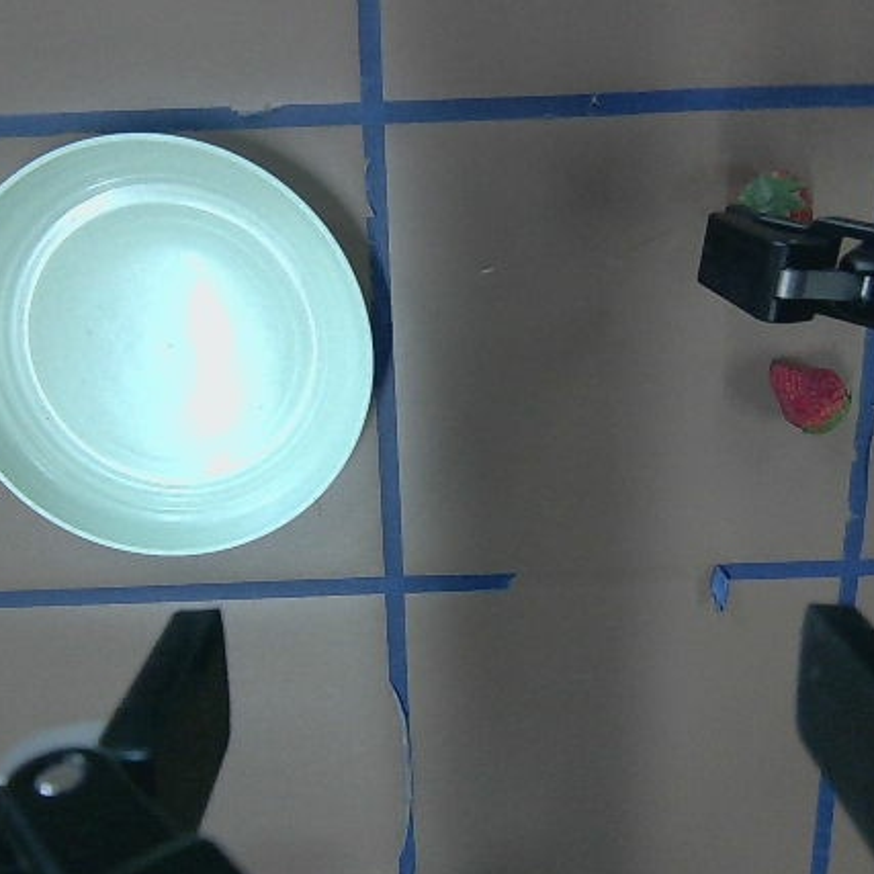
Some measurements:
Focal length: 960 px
Is the breadth of the small red strawberry @ (815, 398) smaller than 60 mm?
[A] Yes [B] No

A

